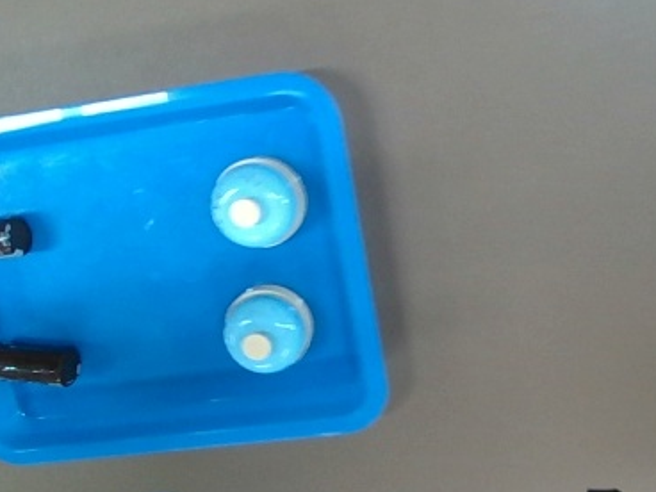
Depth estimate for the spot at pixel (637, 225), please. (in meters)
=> 0.462 m.
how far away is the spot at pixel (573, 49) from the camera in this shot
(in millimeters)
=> 443 mm.
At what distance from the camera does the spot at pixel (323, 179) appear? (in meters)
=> 0.498 m.
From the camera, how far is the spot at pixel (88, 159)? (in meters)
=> 0.531 m.
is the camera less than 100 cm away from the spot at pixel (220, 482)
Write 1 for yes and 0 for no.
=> 1
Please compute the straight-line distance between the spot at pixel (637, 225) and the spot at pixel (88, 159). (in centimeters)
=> 39.9 cm.
